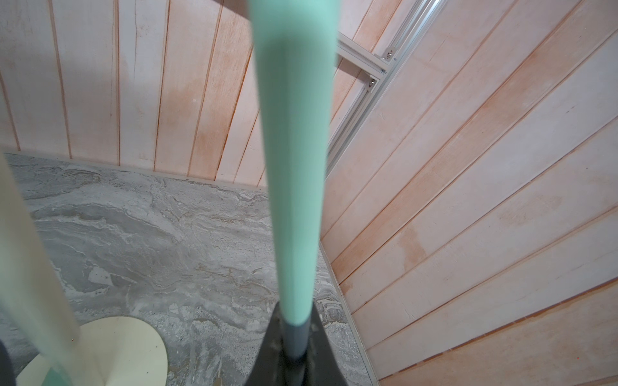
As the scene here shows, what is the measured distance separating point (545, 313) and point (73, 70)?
76.2 cm

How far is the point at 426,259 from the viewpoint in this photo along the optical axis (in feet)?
1.296

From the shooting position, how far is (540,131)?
296 mm

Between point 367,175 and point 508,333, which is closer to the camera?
point 508,333

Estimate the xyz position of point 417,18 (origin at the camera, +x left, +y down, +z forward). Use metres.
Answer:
(-0.248, -0.327, 0.439)

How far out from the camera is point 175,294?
1.124 feet

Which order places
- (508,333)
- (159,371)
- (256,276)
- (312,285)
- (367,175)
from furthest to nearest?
1. (367,175)
2. (256,276)
3. (508,333)
4. (159,371)
5. (312,285)

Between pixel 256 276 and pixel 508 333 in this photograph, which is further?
pixel 256 276

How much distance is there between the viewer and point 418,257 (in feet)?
1.337

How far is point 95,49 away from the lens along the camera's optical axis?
35.1cm

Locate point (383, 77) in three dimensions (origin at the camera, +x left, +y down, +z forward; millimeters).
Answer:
(-195, -236, 482)

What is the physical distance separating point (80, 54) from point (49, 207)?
0.239 meters

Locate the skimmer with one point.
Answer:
(294, 200)

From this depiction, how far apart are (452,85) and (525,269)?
30.2 cm

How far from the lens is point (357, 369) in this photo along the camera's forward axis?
1.265ft

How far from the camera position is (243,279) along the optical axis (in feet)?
1.346

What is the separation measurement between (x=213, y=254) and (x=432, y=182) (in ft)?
1.432

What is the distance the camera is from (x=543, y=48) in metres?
0.305
